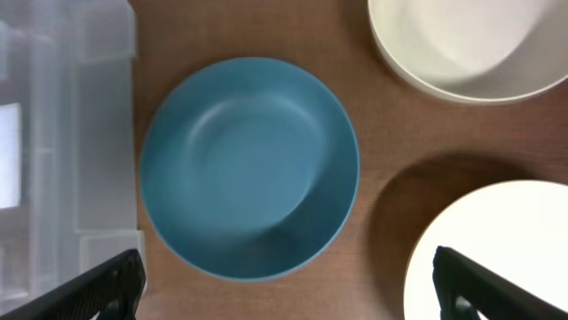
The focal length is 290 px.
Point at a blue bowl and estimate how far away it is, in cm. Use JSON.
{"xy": [249, 164], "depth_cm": 30.8}
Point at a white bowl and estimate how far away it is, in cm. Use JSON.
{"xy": [477, 50], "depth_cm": 30.2}
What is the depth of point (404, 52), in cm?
30.9
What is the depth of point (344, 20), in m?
0.32
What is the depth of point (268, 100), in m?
0.31
